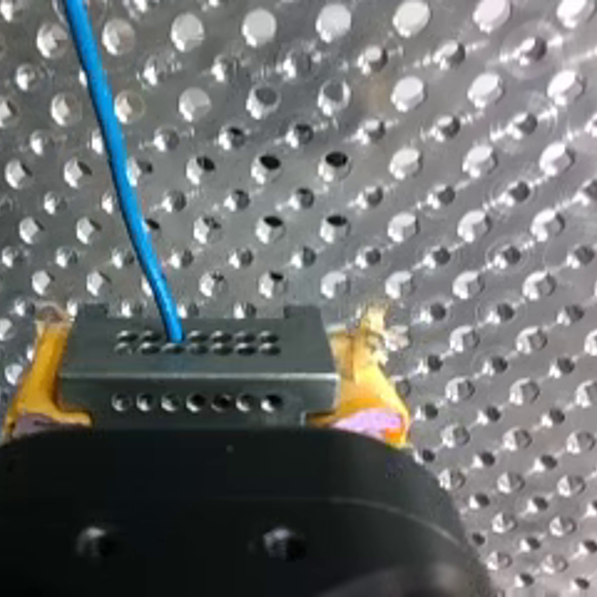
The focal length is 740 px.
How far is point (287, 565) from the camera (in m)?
0.07
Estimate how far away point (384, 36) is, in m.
0.20
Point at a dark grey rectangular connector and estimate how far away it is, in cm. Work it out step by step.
Location: (249, 374)
Endpoints: (63, 366), (334, 366)
Size in pixels = 334 - 63 = 271 px
Actual size ≈ 4.3 cm
Depth = focal length * actual size / size in pixels = 740 * 4.3 / 271 = 11.7 cm
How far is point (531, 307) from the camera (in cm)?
23.1
